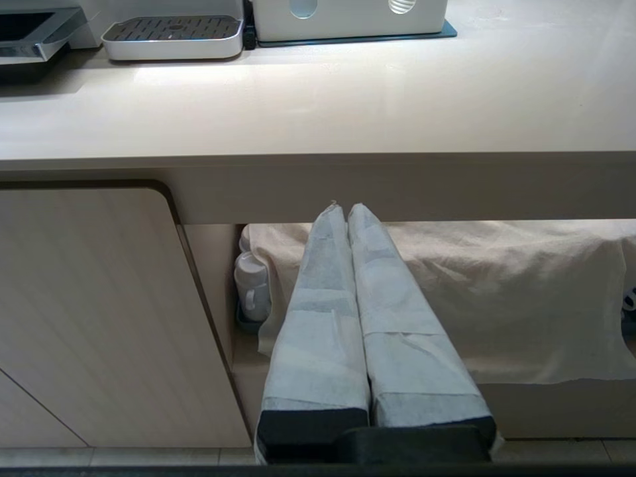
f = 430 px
Is the spot at x=187, y=247 or the spot at x=603, y=287 the nearer one? The spot at x=187, y=247.
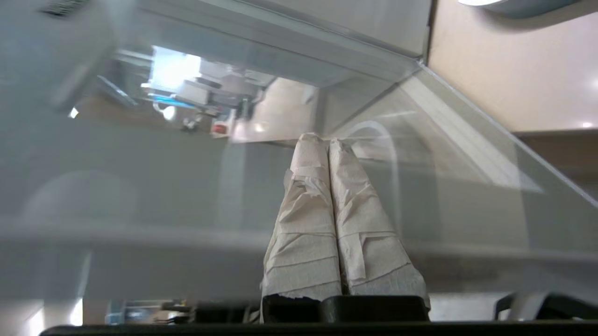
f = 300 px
Is the spot at x=443, y=23 or the spot at x=502, y=77 the nearer one? The spot at x=502, y=77.
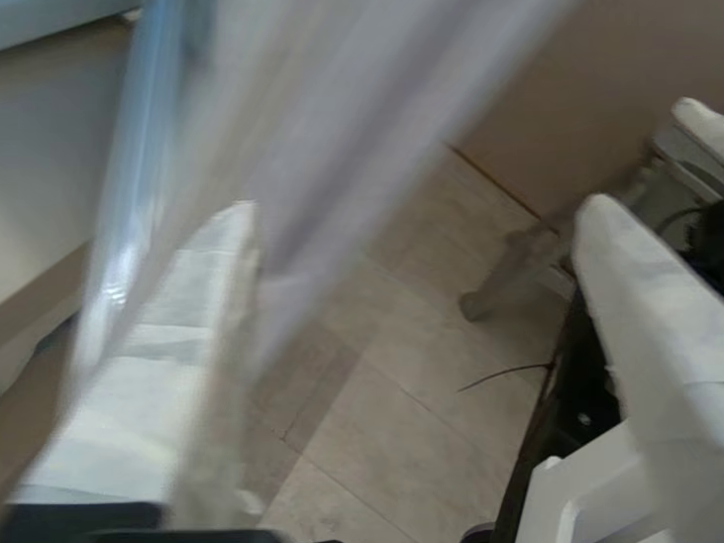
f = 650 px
Is the spot at x=72, y=17 or the spot at x=362, y=337 the nearer one? The spot at x=72, y=17.
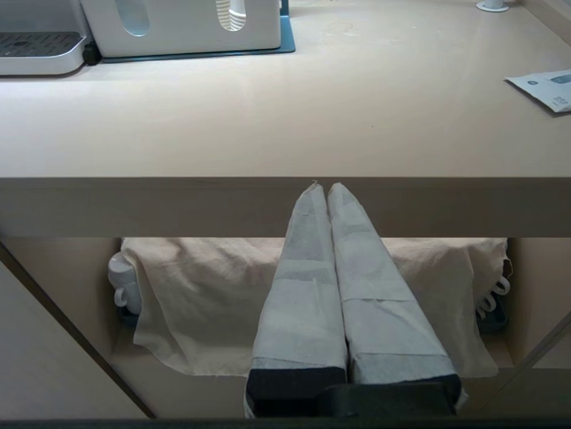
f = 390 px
Is the spot at x=9, y=252 or the spot at x=492, y=406 the nearer one? The spot at x=9, y=252.
